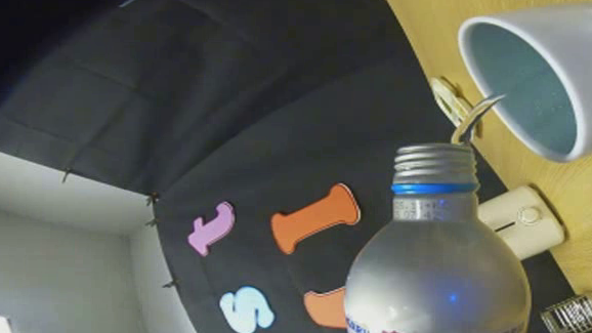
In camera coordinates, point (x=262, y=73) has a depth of 86 centimeters.
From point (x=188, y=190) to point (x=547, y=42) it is 112 centimeters.
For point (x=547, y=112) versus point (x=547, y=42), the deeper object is point (x=547, y=112).
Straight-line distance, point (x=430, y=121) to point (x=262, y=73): 45 centimeters.
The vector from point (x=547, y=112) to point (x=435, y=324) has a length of 10 centimeters.
